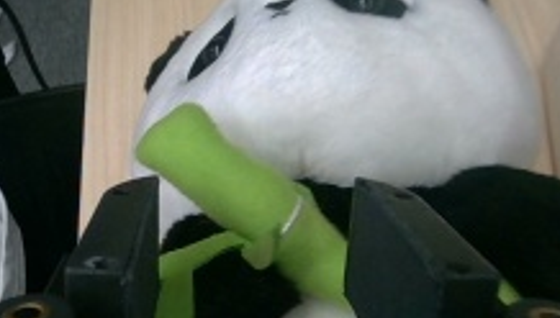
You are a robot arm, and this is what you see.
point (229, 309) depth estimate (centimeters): 12.8
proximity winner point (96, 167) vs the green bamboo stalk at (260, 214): green bamboo stalk at (260, 214)
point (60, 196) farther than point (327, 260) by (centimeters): 25.6
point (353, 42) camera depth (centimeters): 15.9
